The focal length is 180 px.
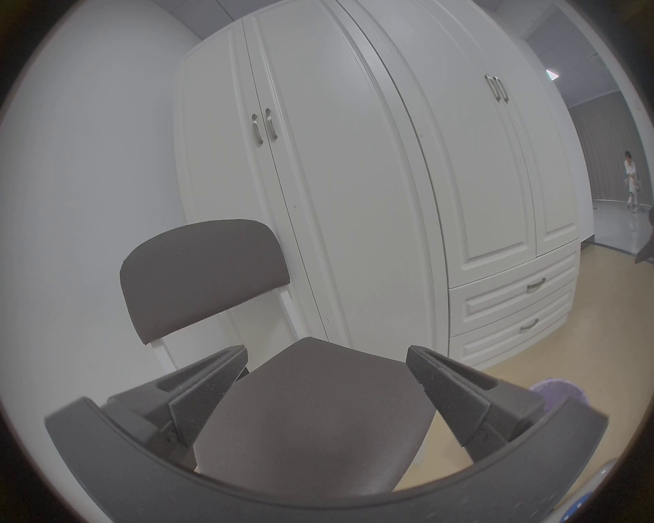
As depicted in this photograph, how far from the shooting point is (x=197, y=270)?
0.320 meters

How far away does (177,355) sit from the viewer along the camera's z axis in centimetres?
53.5

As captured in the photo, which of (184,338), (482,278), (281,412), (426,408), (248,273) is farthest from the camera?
(184,338)

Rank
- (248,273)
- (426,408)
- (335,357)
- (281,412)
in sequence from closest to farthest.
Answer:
(426,408)
(281,412)
(335,357)
(248,273)

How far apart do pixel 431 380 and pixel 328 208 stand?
17.46 inches

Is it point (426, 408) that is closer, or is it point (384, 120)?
point (426, 408)

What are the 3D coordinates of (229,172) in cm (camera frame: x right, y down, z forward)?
(-30.3, -27.8, 47.4)

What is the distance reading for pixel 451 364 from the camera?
0.060 metres

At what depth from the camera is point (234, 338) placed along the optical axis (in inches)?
24.16

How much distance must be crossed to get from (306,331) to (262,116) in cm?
69.0

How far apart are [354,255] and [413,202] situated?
21.4 cm

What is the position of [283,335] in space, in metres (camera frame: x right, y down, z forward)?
(-0.148, 0.251, 0.570)

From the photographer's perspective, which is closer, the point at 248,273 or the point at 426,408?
the point at 426,408

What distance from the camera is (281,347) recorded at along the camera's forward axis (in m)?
0.585

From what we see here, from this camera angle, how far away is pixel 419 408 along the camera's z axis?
0.188m

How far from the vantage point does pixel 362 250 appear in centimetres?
47.2

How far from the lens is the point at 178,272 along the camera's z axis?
293mm

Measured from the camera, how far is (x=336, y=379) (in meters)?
0.294

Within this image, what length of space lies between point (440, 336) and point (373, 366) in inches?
13.78

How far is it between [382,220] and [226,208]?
47.3 centimetres

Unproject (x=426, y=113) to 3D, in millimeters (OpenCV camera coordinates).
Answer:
(277, -412, 357)

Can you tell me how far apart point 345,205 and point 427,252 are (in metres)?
0.258

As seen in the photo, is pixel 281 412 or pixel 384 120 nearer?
pixel 281 412
